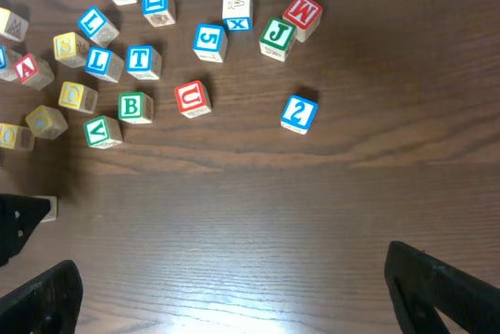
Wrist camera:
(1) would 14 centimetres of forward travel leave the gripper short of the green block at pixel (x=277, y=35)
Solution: Yep.
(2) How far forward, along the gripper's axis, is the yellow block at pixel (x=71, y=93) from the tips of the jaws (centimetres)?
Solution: 29.0 centimetres.
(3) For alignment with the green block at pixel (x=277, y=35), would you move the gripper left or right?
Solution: Right.
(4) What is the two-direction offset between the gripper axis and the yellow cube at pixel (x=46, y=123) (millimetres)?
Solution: Left: 216 millimetres / down: 34 millimetres.
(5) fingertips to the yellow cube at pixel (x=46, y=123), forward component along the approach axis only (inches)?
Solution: 11.0 inches.
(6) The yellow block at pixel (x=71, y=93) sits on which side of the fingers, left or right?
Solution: Left.
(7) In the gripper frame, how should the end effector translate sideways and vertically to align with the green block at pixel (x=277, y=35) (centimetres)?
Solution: Right: 5.6 centimetres / up: 6.4 centimetres.
